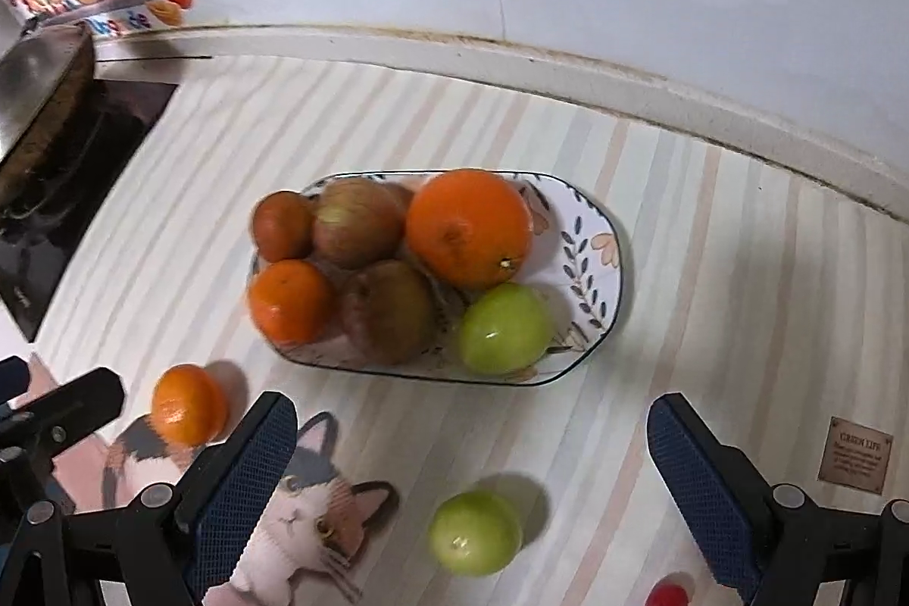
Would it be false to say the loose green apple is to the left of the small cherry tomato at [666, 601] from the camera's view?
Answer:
no
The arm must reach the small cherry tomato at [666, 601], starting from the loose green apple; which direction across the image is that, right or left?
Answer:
right
